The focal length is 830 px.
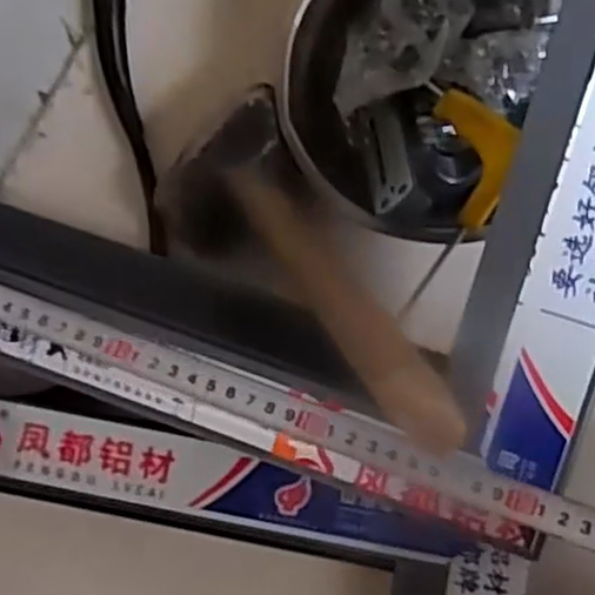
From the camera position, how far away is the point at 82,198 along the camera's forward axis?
554 millimetres

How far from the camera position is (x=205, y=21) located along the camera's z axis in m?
0.55

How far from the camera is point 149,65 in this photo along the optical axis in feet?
1.81

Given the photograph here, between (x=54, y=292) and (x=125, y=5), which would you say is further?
(x=125, y=5)

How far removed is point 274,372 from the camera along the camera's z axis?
1.273ft

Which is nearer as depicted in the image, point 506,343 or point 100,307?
point 506,343

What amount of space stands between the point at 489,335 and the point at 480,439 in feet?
0.15

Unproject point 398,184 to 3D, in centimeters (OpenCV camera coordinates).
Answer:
(5.4, -6.0, 43.9)

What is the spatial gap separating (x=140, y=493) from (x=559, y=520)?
0.728 feet

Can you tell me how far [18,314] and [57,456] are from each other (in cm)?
8.7

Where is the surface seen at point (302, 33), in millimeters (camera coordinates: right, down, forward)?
(5, -148, 474)

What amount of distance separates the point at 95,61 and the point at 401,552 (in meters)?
0.37

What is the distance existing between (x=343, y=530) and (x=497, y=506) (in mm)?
103

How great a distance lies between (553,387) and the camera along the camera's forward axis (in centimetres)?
34.2

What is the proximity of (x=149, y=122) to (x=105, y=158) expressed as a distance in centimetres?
3.7

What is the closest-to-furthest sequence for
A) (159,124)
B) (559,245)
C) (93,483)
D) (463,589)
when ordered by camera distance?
(559,245) < (463,589) < (93,483) < (159,124)

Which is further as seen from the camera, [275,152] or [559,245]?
[275,152]

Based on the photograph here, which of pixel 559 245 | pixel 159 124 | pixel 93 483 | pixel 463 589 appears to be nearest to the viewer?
pixel 559 245

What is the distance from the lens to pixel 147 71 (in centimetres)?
55.2

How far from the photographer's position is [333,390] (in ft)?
1.25

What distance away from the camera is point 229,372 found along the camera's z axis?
0.39 meters

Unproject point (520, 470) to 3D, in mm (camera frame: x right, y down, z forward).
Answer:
(96, 75, 347)

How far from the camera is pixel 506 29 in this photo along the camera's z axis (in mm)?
453
